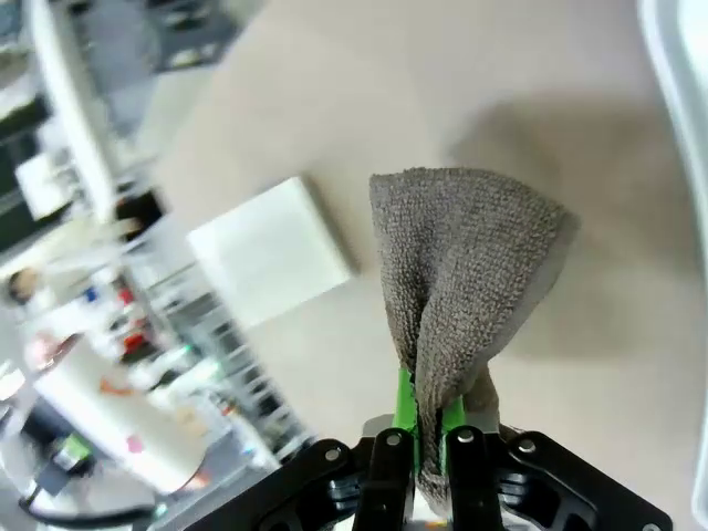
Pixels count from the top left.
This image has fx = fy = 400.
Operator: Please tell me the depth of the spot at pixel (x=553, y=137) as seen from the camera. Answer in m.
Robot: 0.176 metres.
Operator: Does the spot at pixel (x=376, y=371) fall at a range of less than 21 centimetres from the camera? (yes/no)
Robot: No.
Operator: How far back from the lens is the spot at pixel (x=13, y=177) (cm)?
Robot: 323.9 centimetres.
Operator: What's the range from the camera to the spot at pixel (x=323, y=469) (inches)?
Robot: 3.6 inches.
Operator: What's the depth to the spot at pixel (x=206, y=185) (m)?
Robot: 0.520 metres.
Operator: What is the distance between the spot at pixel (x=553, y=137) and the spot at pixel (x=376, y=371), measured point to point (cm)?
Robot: 32.4 centimetres.
